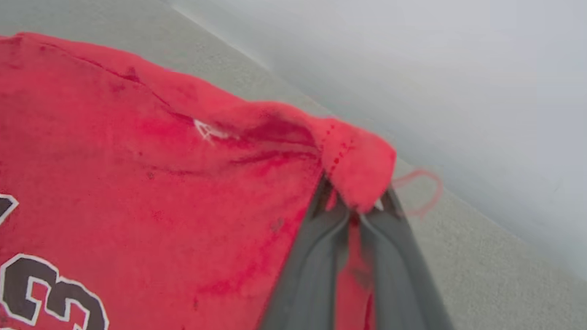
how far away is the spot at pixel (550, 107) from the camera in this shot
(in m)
0.384m
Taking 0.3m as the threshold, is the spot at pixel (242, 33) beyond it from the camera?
yes
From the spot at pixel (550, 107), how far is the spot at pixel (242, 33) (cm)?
51.3cm
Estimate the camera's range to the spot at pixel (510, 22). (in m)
0.352m
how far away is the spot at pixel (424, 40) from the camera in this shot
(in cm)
43.4cm
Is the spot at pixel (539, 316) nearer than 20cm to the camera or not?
no
